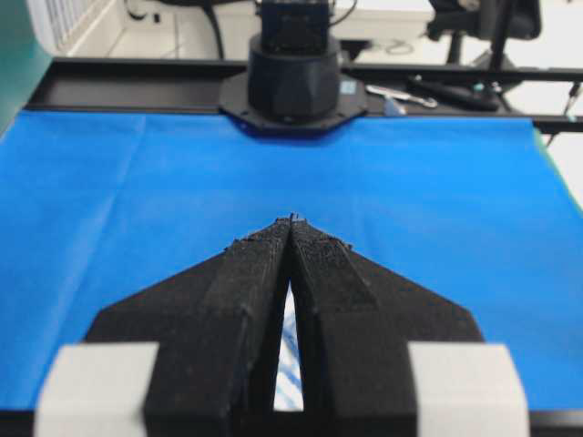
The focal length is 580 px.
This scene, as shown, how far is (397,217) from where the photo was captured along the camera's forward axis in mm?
602

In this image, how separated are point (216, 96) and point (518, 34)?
4.687ft

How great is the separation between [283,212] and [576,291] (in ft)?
1.663

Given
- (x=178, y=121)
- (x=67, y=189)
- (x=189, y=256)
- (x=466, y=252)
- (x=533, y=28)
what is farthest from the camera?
(x=533, y=28)

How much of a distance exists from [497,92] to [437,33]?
4.386ft

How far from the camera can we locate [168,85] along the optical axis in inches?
35.10

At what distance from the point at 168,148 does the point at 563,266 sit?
46.1cm

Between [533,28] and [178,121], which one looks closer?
[178,121]

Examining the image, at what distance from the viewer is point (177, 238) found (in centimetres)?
56.7

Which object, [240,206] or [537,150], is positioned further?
[537,150]

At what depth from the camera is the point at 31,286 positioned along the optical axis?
10.5 cm

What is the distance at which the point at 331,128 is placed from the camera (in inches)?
29.39

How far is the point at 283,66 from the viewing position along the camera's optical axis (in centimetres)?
72.3

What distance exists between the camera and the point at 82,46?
2656 millimetres

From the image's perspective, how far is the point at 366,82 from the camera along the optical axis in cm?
91.1

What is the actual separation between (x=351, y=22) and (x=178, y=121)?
2.549ft

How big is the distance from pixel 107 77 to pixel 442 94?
51.5 centimetres

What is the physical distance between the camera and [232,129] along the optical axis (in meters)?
0.762

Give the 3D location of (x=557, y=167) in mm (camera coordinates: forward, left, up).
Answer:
(690, -330, 56)

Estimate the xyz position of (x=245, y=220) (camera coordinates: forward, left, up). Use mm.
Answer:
(594, 37, -6)

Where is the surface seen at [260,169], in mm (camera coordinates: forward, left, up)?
(680, 25, 53)

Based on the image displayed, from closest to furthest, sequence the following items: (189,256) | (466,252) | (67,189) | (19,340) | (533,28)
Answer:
1. (19,340)
2. (466,252)
3. (189,256)
4. (67,189)
5. (533,28)

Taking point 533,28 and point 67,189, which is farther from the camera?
point 533,28
